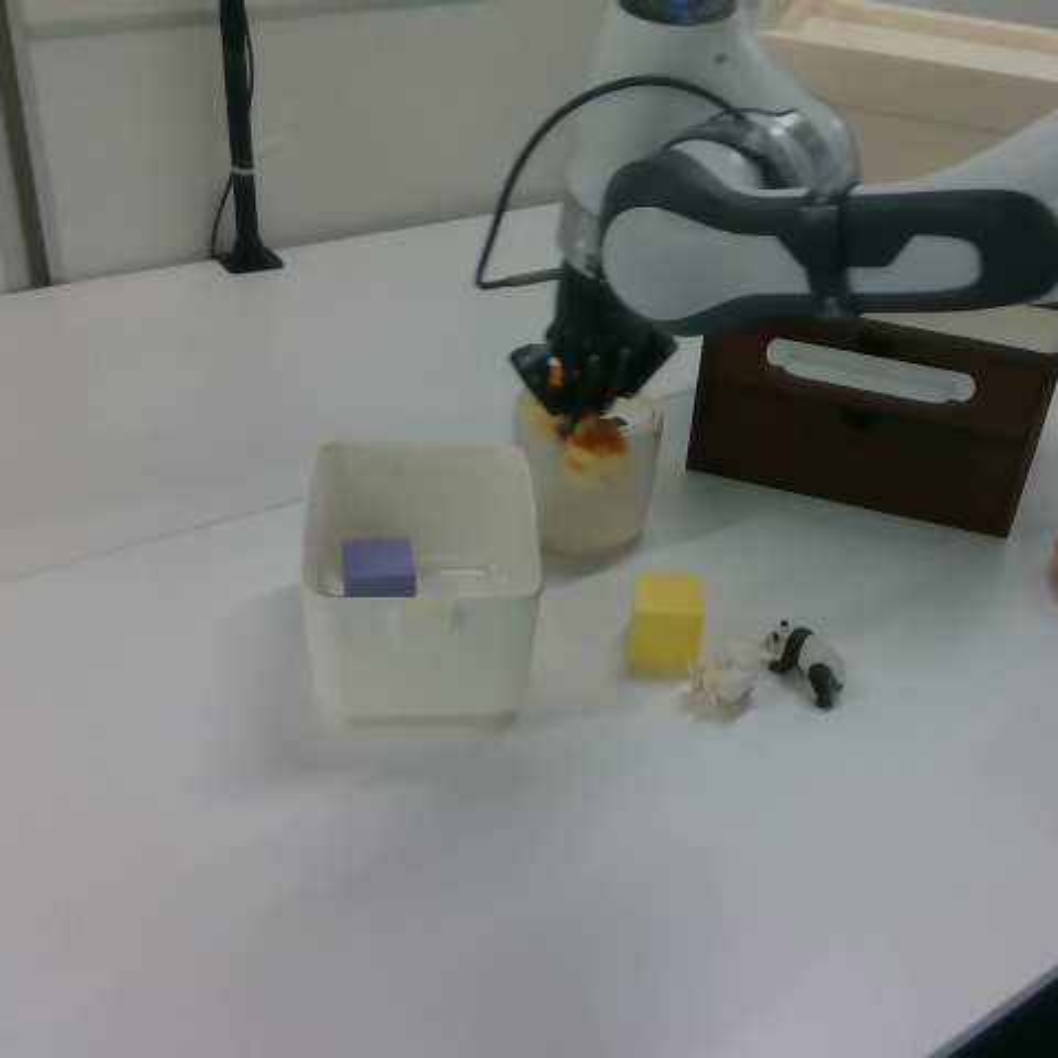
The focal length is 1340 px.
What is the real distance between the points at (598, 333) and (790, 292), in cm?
23.9
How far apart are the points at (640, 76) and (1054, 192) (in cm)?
26.0
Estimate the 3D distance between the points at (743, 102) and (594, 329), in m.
0.20
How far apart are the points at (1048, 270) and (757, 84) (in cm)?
22.2
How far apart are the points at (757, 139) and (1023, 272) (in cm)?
18.4
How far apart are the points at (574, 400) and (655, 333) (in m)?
0.08
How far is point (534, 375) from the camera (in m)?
0.95
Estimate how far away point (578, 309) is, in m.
0.91
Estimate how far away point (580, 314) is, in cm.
91.3
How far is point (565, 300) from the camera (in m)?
0.92
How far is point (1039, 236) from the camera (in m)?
0.63
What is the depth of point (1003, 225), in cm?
63.4
